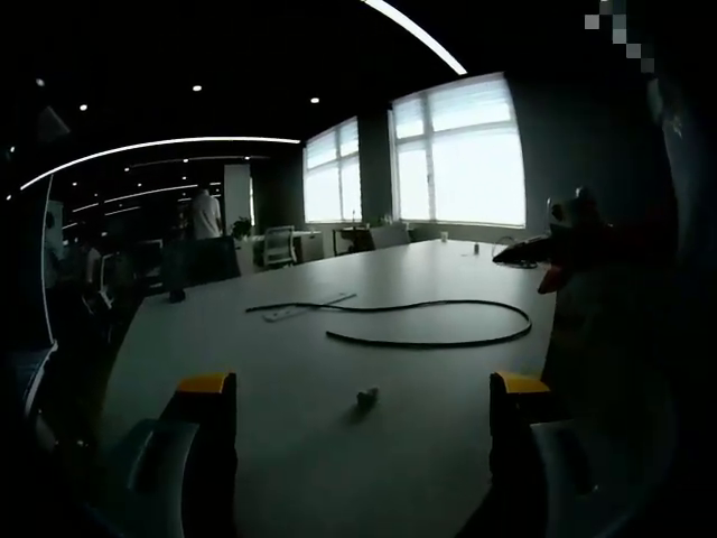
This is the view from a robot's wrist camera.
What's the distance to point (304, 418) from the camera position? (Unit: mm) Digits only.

267

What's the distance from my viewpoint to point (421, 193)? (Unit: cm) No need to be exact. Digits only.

297

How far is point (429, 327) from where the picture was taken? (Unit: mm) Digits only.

511

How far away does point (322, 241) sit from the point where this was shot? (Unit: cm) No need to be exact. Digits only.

419

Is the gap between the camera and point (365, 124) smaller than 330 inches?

Yes

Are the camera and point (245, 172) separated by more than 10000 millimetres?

No

